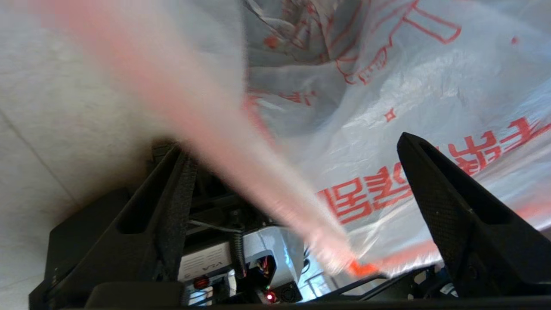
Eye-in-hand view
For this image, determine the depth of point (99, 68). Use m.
0.41 metres.
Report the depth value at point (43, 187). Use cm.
51 centimetres.
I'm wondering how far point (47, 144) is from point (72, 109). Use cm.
8 centimetres.
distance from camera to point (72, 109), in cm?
43 centimetres.
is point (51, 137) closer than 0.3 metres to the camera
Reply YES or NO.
NO.
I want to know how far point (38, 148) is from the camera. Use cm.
45 centimetres.
